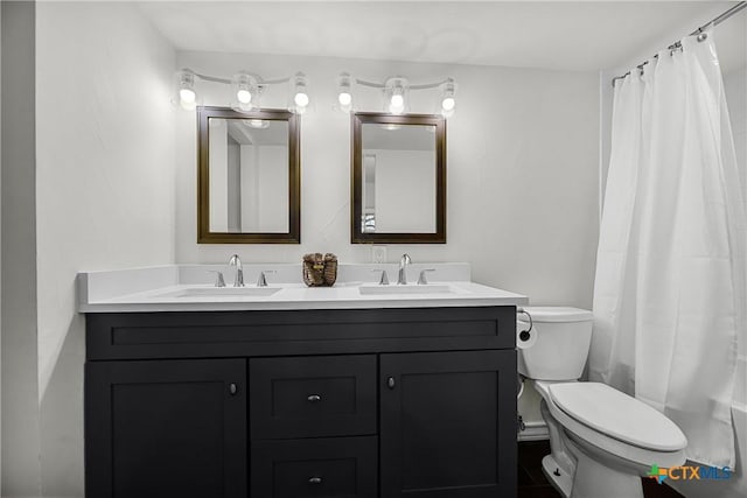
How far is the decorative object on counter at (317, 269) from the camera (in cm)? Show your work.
Endpoints: (301, 269), (337, 269)
Physical span: about 17.7 cm
Span in the image = 337 - 301 = 36 px
Focal length: about 350 px
Depth = focal length * physical span / span in the image = 350 * 17.7 / 36 = 172.1 cm
